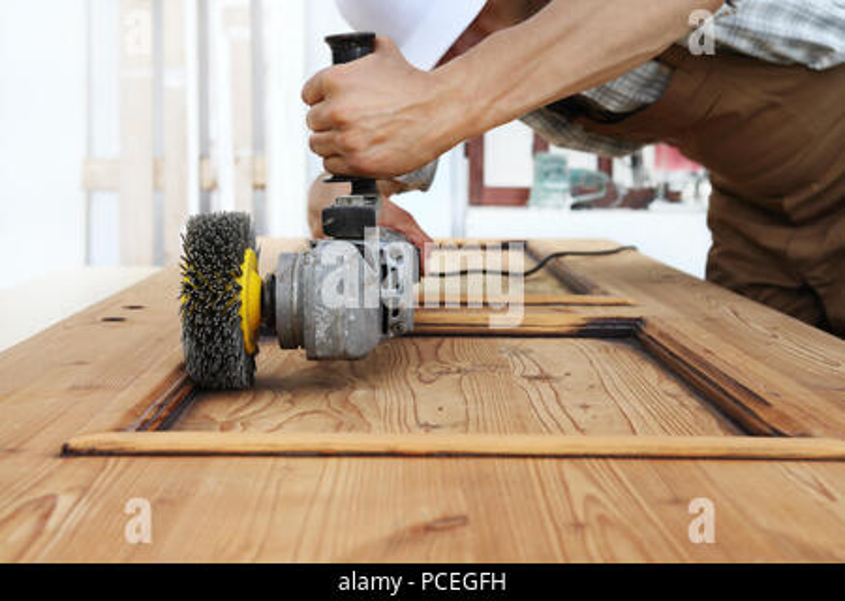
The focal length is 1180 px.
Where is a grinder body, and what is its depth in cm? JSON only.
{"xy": [348, 267], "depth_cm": 83.3}
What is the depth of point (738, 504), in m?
0.687
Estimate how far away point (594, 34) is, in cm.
98.0
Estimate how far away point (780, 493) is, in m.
0.699
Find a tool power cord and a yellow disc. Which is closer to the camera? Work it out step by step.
Tool power cord: at (532, 269), depth: about 151.5 cm
Yellow disc: at (250, 301), depth: about 85.2 cm
Compare the depths: 85.2 < 151.5
Closer: yellow disc
